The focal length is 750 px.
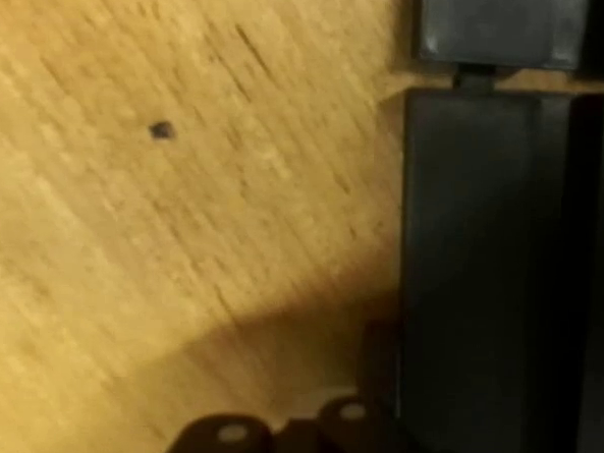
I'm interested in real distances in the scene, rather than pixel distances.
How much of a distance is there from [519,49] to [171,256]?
8.2cm

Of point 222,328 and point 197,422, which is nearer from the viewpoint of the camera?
point 197,422

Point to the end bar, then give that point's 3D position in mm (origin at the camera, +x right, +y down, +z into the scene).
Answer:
(489, 223), at (38, -1, 147)

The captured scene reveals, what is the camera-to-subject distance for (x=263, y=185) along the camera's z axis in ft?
0.516

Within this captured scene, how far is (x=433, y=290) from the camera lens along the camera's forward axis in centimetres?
14.9

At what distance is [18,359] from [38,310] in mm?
12

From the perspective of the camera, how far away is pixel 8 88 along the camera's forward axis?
0.154 metres

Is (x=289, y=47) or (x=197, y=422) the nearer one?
(x=197, y=422)

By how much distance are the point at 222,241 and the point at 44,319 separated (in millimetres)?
40

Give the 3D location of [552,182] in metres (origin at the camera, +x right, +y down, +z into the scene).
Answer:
(0.051, -0.009, 0.147)

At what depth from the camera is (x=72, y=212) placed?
0.158 m

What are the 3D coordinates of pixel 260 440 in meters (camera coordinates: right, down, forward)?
(-0.006, 0.032, 0.113)

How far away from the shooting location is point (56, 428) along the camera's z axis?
16.8cm

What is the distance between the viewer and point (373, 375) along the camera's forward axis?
13.6cm

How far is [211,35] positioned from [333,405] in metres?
0.076

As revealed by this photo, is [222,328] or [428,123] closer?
[428,123]

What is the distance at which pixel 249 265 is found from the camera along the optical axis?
0.161 meters

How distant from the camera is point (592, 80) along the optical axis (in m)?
0.152
